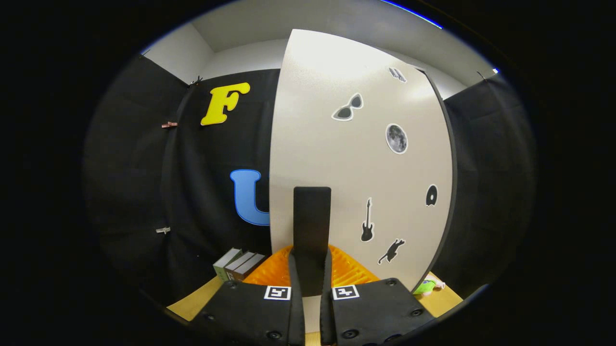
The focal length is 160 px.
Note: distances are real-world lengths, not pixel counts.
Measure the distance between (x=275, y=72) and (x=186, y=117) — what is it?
0.65m

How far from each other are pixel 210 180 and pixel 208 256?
0.52 metres

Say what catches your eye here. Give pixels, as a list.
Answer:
- handle (312, 226)
- cabinet door (356, 159)
- desk (198, 300)

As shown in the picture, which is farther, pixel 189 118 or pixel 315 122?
pixel 189 118

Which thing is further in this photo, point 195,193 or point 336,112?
point 195,193

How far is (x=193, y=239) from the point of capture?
2.223 feet

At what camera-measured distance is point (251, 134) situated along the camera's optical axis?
0.69 m

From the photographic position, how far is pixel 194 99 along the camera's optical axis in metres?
0.68

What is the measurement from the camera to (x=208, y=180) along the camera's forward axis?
690mm

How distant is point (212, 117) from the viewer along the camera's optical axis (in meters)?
0.69

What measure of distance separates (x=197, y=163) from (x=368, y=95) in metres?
0.87

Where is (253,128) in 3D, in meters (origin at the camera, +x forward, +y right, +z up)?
(0.696, -0.284, 0.287)

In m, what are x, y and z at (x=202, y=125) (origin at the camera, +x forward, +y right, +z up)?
(0.686, -0.619, 0.352)

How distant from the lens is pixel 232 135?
2.271 feet

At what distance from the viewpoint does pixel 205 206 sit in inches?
26.85

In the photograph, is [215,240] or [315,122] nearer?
[315,122]

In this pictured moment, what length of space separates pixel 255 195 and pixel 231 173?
0.570 ft

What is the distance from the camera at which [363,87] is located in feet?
0.53
